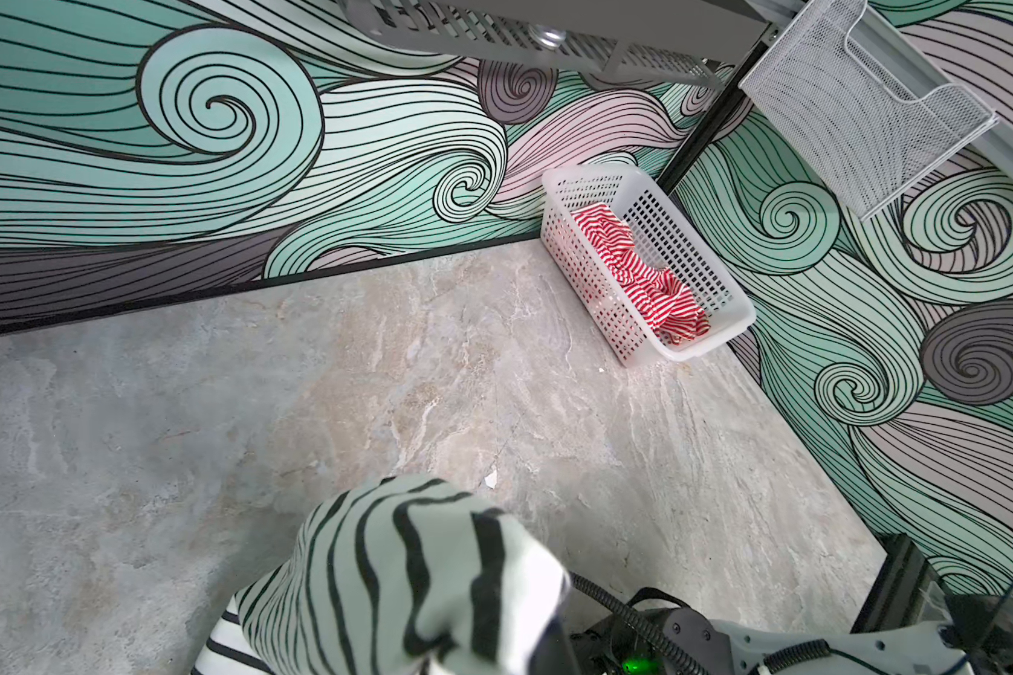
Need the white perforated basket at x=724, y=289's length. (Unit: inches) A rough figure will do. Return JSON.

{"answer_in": 13}

